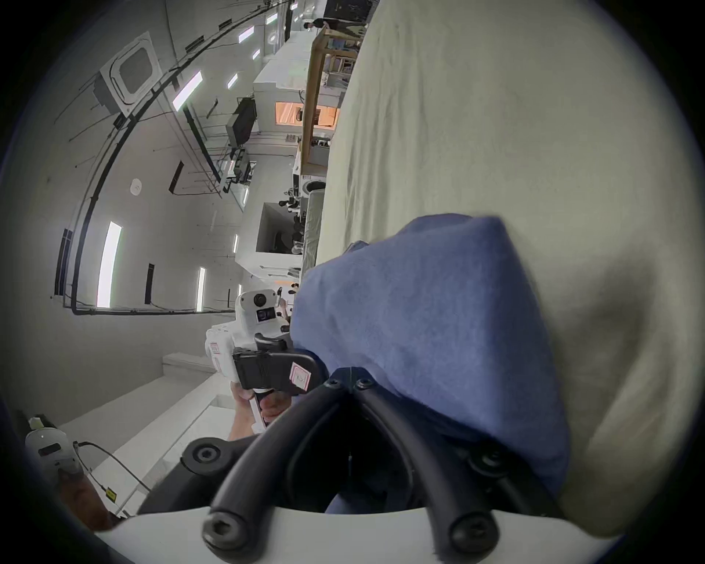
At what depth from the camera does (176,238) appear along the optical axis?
456.1 cm

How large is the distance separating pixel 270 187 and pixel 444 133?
8.17 meters

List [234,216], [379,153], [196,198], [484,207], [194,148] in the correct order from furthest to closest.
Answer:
[234,216] > [196,198] > [194,148] > [379,153] > [484,207]

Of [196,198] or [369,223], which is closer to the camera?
[369,223]

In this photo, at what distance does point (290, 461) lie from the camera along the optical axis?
0.05 m

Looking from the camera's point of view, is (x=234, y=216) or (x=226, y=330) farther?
(x=234, y=216)

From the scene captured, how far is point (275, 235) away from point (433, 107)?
8127 millimetres

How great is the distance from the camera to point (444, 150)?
0.298 feet

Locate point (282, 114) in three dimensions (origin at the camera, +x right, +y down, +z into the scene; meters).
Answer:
(-2.484, -5.898, 5.513)

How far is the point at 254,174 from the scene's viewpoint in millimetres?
6746

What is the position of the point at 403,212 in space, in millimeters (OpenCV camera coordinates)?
(36, -49, 140)

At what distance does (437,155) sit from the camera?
0.10 metres

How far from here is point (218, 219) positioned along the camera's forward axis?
6.13m

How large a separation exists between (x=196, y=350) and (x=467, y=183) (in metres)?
7.30

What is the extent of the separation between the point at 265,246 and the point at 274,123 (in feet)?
15.36

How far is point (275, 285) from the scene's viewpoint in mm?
7938

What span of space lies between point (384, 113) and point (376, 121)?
0.124 feet

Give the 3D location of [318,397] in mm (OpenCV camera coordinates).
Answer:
(-15, 50, 80)

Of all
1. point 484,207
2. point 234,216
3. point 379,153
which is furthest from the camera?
point 234,216

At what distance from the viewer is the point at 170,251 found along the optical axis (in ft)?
14.46

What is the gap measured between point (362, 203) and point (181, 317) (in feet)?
22.21

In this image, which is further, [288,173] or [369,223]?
[288,173]

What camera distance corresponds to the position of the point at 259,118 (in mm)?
5488
